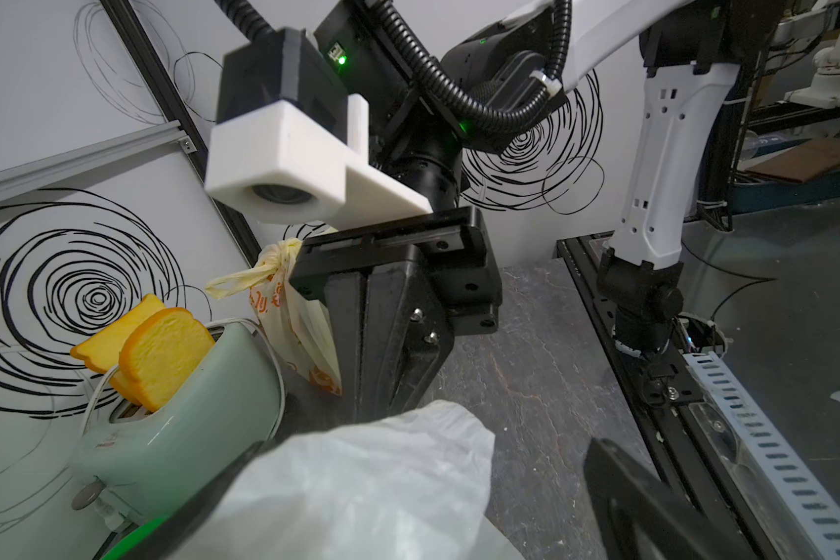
For the fingers to line up with the plastic bag at x=296, y=322, the hand should shift 19.2 cm left.
Along the gripper's pointing direction, the plastic bag at x=296, y=322 lies ahead of the fingertips by 32.8 cm.
